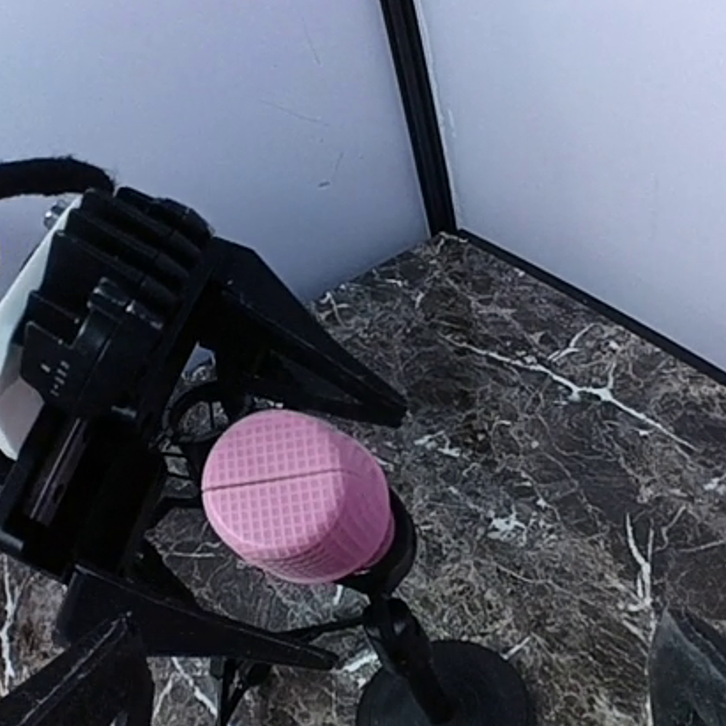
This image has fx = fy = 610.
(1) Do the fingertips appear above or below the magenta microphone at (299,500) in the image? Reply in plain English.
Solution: The fingertips appear below the magenta microphone at (299,500) in the image.
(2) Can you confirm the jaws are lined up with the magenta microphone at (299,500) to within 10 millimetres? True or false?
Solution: False
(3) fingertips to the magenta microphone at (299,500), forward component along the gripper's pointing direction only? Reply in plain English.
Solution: The magenta microphone at (299,500): 44 millimetres.
